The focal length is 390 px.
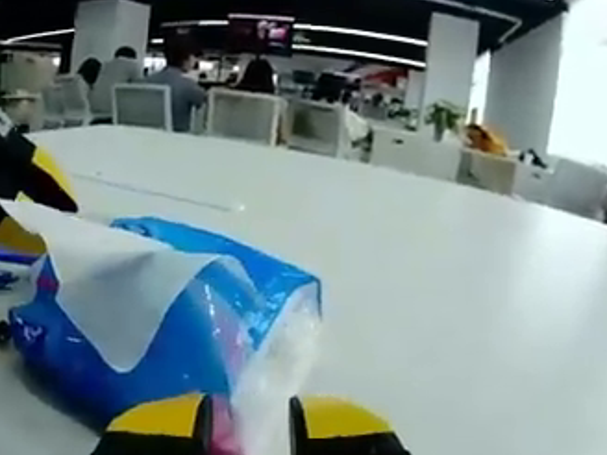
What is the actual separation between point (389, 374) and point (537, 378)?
117mm

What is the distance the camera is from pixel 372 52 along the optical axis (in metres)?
5.326

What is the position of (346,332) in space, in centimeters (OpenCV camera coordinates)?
(3.0, 6.9, 25.4)

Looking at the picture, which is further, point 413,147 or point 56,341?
point 413,147

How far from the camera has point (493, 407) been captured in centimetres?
19.3

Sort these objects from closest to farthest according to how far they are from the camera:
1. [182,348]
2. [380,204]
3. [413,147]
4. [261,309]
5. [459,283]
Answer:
[182,348] < [261,309] < [459,283] < [380,204] < [413,147]

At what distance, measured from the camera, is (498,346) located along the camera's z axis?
0.848ft

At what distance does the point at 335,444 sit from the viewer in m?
0.080

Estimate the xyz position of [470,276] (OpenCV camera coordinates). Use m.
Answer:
(0.178, 0.051, 0.384)

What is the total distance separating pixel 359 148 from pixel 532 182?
157.2 cm

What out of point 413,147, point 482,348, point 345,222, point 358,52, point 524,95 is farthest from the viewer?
point 358,52

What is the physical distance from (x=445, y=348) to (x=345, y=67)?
5743 mm

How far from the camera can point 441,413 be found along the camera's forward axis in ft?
0.615

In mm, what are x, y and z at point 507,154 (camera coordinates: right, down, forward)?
(1866, -637, 3138)

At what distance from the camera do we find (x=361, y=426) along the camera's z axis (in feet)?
0.285

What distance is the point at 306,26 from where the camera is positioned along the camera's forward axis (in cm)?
517.7

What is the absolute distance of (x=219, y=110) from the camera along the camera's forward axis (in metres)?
2.616

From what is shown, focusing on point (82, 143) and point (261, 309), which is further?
point (82, 143)

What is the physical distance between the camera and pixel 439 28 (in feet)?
15.560

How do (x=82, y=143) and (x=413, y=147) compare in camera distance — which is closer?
(x=82, y=143)

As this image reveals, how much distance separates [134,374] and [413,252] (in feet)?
1.160

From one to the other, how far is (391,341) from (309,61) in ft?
18.793

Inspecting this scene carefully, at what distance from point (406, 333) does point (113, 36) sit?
5388 millimetres
